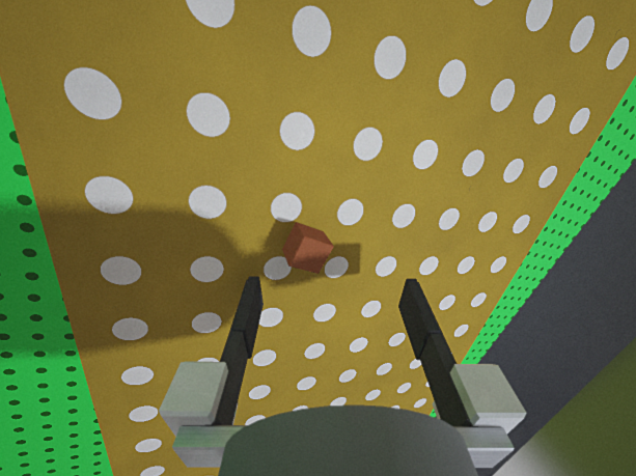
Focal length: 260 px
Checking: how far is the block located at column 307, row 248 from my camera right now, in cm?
11.8 cm

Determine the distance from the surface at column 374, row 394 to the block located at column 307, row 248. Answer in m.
0.189 m

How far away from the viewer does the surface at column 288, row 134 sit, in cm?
10.9 cm

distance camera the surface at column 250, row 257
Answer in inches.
5.1 in

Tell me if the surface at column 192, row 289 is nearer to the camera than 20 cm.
yes

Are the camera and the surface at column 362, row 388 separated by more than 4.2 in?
yes

